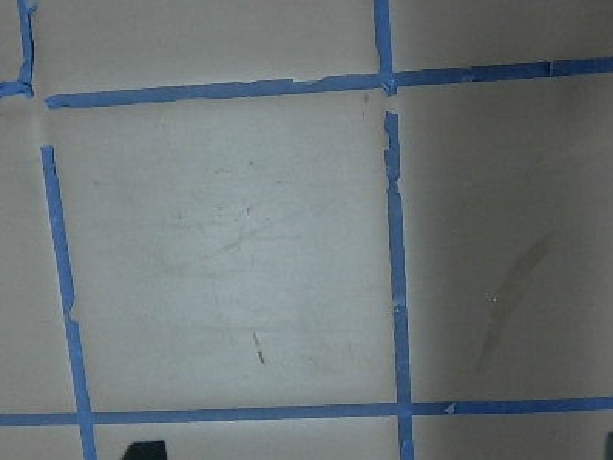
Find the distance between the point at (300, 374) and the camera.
Maybe 53.0 cm.
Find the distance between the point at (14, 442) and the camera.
Maybe 56.8 cm.
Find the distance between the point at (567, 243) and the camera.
Maybe 48.6 cm.
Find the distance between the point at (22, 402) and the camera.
Maybe 55.7 cm.
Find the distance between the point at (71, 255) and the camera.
Maybe 52.4 cm.
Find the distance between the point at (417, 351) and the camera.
Maybe 51.7 cm.
